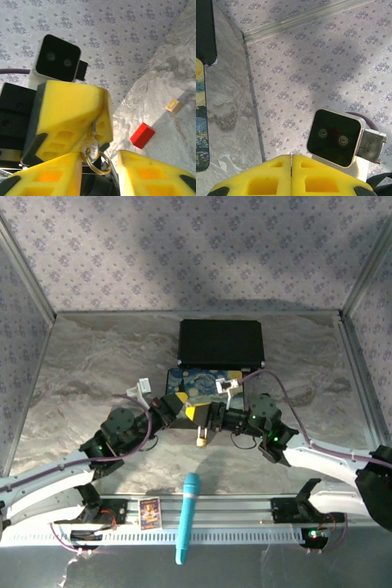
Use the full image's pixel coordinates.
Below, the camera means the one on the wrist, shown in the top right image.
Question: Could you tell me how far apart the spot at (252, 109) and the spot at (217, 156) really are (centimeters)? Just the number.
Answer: 28.0

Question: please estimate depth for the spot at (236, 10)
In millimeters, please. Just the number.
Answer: 738

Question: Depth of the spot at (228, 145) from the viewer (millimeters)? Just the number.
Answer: 501

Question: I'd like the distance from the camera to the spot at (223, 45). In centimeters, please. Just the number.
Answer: 61.5

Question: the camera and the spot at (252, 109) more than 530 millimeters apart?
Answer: yes

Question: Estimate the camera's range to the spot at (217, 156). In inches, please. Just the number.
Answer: 17.5

